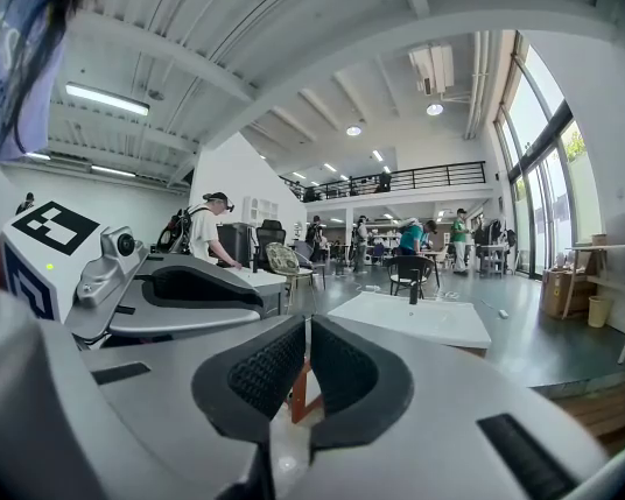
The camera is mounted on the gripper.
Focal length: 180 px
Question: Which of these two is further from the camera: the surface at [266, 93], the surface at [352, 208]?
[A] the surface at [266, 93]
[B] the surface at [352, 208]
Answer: [B] the surface at [352, 208]

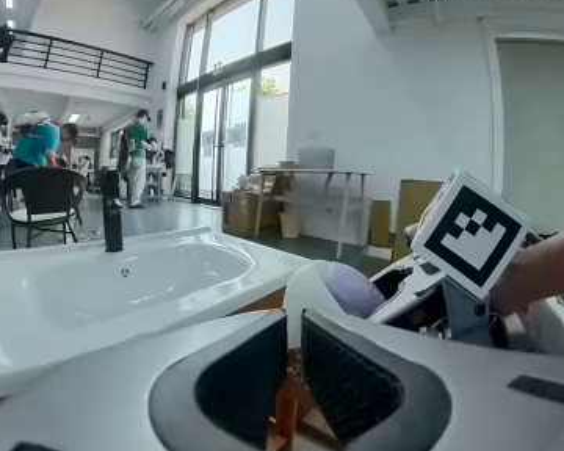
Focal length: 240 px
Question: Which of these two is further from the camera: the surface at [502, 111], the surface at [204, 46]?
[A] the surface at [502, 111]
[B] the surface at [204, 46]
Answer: [B] the surface at [204, 46]

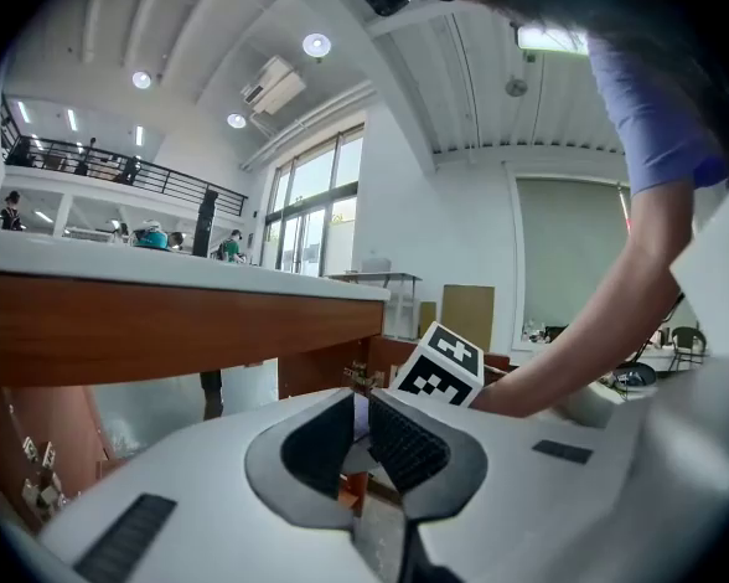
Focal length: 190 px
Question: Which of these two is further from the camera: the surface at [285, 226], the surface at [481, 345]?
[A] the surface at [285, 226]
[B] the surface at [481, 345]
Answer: [A] the surface at [285, 226]

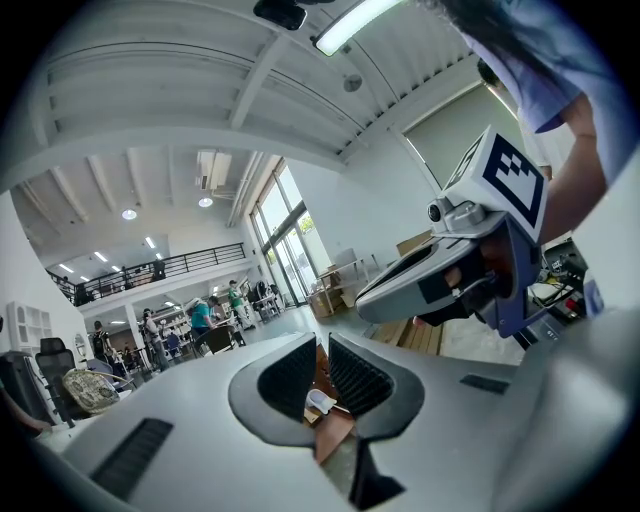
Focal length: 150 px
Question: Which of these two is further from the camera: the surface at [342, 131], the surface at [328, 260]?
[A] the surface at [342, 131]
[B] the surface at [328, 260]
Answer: [B] the surface at [328, 260]

